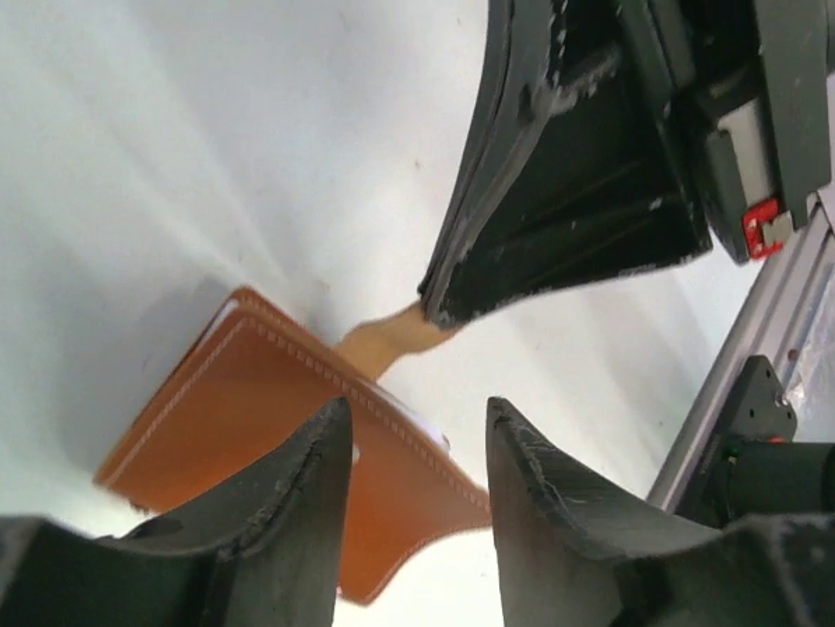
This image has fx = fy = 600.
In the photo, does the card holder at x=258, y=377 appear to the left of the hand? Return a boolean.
true

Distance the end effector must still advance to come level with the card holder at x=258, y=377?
13 millimeters

